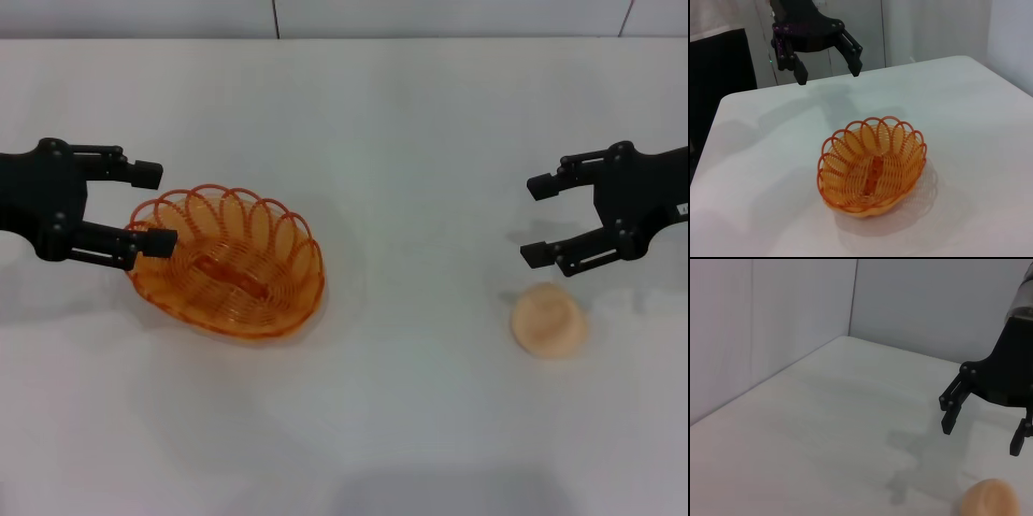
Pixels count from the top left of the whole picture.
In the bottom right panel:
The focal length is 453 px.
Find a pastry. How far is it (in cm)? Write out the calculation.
Location: (991, 507)
Edge pixels: (959, 509), (1019, 509)
Apparent size = 1019 − 959 = 60 px
Real size ≈ 5.7 cm
Depth = focal length × real size ÷ apparent size = 453 × 5.7 ÷ 60 = 43.0 cm
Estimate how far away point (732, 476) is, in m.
0.47
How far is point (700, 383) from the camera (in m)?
0.54
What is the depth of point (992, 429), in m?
0.66
